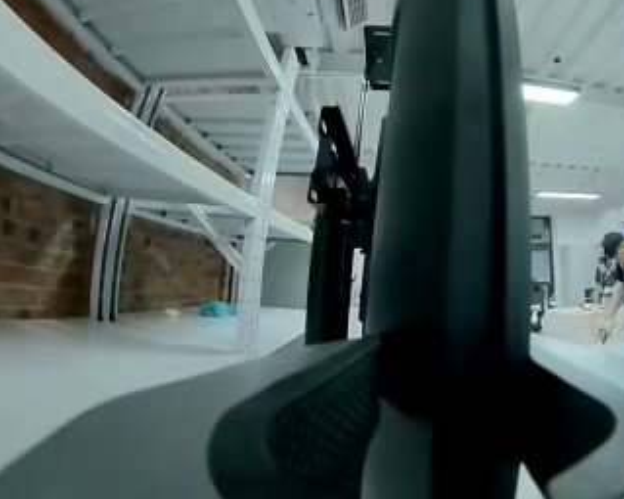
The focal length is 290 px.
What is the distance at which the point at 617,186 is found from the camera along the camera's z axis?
3223mm

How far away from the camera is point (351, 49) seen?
78.56 inches

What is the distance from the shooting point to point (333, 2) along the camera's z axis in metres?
1.307

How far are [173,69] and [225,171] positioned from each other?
3.240 feet

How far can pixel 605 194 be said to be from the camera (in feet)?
11.575

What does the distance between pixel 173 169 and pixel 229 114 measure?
86.7 cm

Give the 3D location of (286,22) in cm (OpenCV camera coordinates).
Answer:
(-24.0, -124.6, 144.1)

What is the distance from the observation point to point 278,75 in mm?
891

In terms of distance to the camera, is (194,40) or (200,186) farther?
(194,40)

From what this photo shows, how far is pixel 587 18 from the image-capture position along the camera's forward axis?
0.944m

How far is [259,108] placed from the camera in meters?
1.185

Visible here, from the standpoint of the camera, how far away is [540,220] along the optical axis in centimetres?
444.6

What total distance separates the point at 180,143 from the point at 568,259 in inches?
237.44

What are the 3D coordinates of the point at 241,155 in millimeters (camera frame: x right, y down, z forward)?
(-445, -547, 1817)

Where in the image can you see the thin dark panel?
[448,177]

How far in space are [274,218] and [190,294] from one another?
0.955 metres

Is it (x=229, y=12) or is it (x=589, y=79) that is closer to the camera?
(x=229, y=12)

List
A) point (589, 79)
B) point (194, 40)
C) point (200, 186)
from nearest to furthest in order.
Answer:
point (200, 186) → point (194, 40) → point (589, 79)
